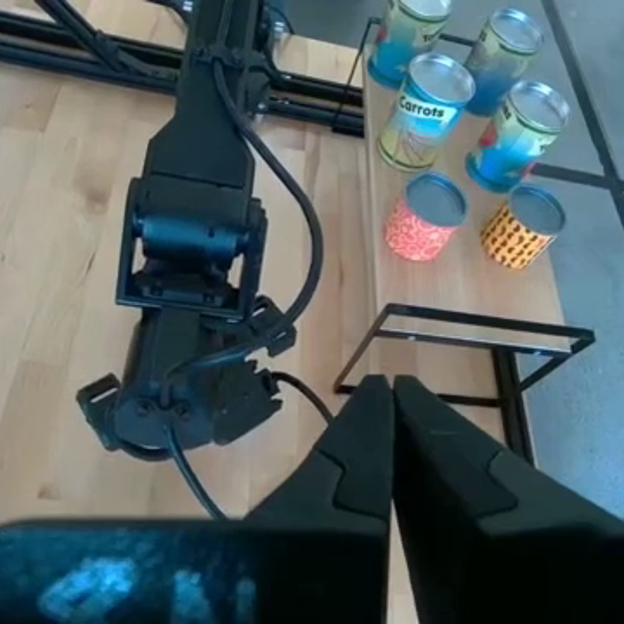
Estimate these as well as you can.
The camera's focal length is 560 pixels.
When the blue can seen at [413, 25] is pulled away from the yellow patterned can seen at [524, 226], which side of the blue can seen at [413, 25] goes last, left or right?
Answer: right
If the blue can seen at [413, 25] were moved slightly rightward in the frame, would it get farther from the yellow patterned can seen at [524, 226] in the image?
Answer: no
